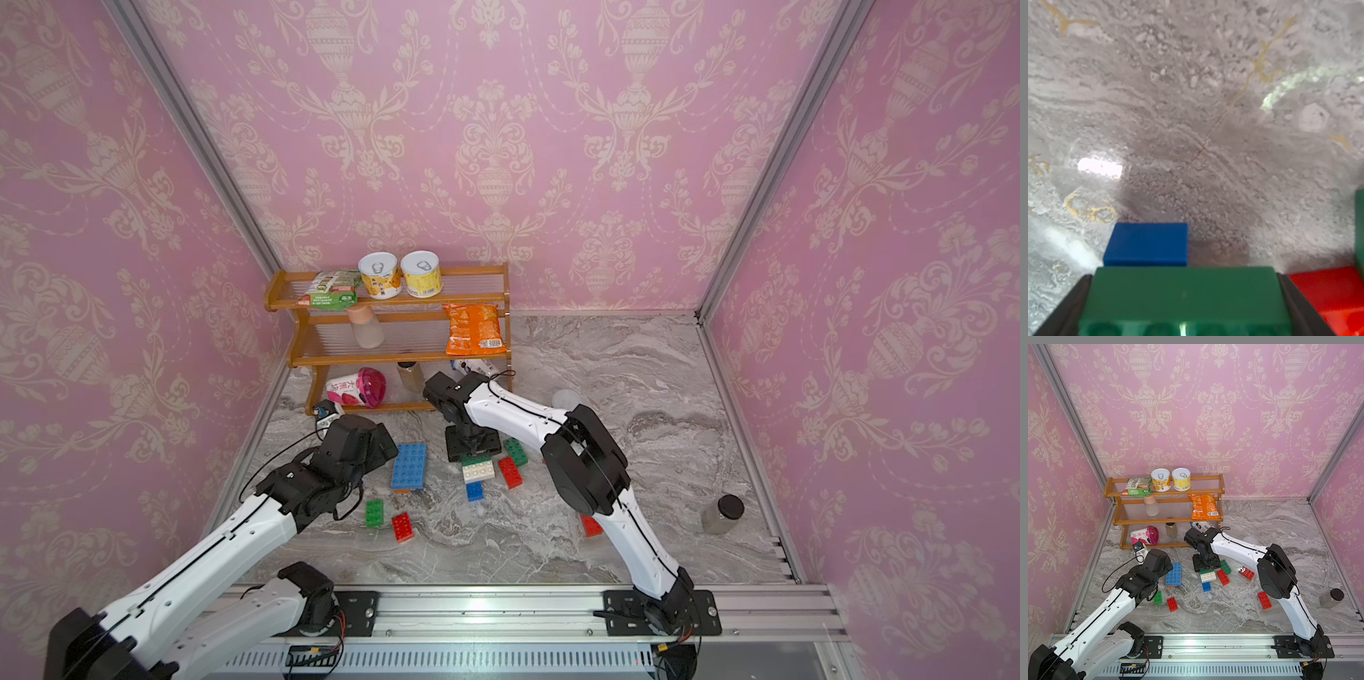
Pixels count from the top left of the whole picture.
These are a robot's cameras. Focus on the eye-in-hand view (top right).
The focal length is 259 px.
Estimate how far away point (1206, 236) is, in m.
0.11
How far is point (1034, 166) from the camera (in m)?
0.10
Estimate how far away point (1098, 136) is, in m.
0.10
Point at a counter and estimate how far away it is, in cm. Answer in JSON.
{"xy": [1172, 77], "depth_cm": 8.9}
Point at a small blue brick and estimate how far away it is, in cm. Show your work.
Pixel: (1145, 244)
Edge pixels: (1108, 244), (1187, 244)
Size in pixels = 1187 - 1108 = 79 px
True size ~ 3.1 cm
Distance from the camera = focal length * true size / size in pixels = 259 * 3.1 / 79 = 10.2 cm
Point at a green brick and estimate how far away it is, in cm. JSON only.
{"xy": [1182, 310], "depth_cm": 7.8}
